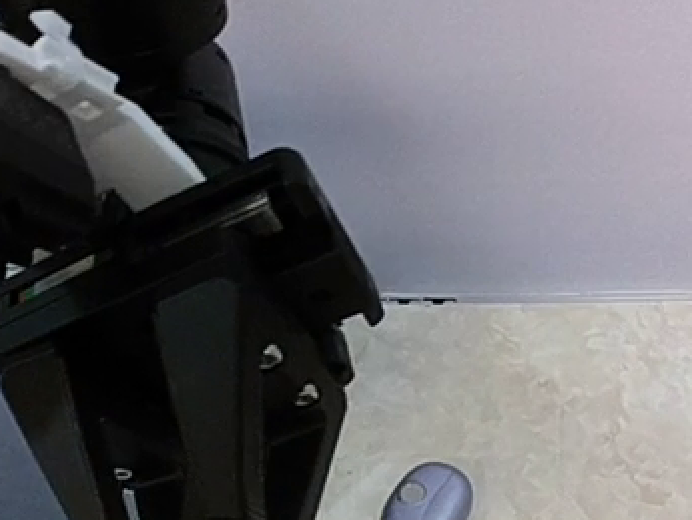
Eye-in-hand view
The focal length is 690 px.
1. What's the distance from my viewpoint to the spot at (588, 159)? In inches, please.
19.6
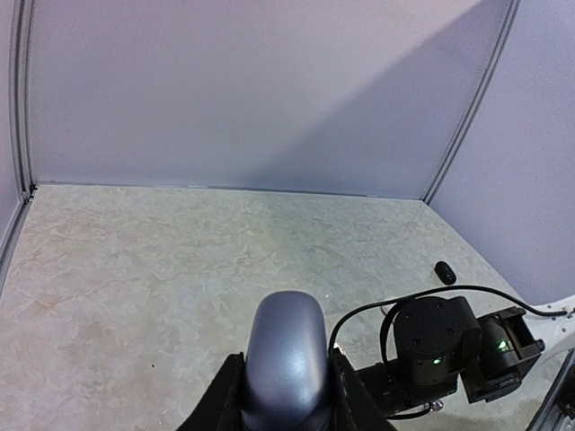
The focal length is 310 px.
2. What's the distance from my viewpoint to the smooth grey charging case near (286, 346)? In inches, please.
3.3
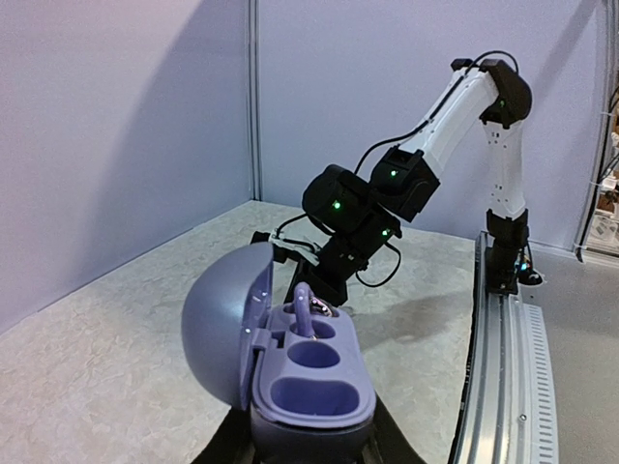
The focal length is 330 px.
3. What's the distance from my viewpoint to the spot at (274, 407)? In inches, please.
2.3
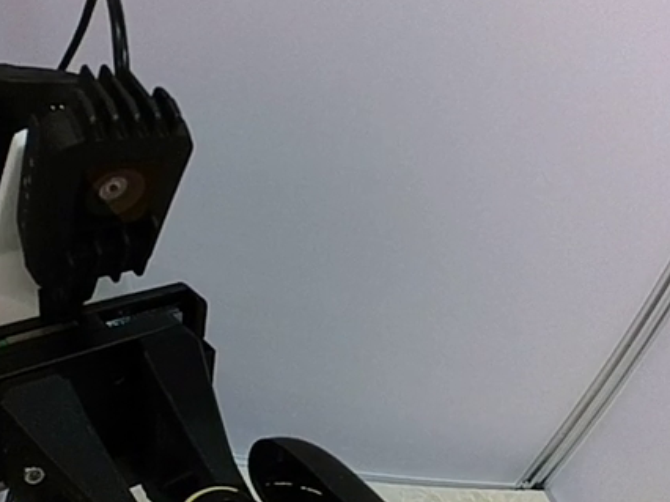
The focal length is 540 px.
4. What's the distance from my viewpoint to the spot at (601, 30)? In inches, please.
19.6
